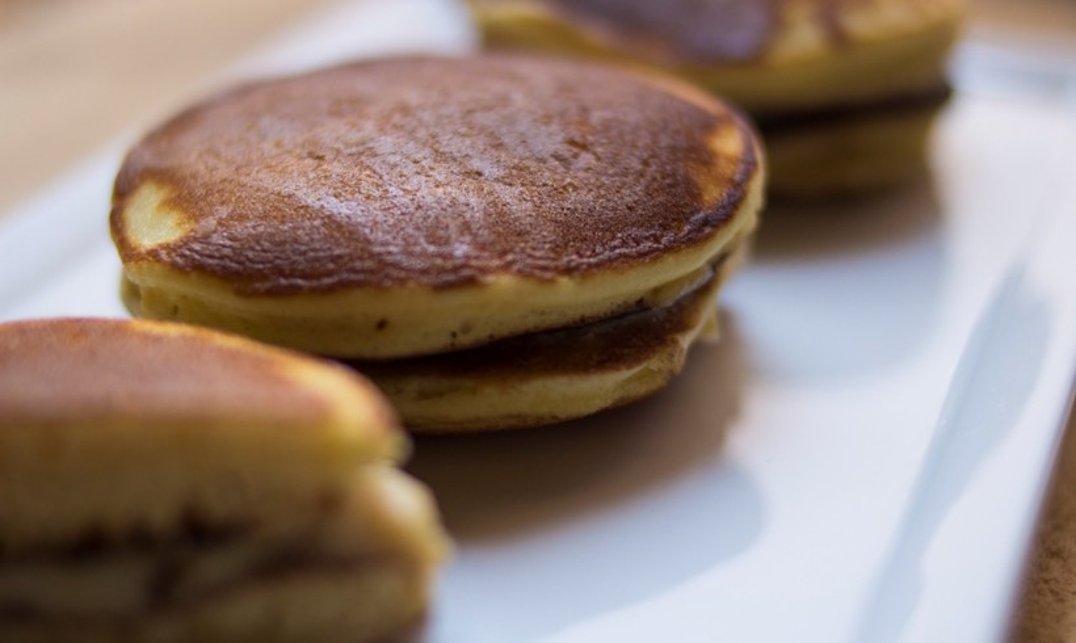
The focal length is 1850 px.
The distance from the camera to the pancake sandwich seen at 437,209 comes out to 251 mm.
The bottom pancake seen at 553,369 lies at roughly 250 mm from the camera.
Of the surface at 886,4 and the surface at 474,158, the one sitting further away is the surface at 886,4.
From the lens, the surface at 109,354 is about 219 mm away.
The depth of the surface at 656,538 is 242 mm.
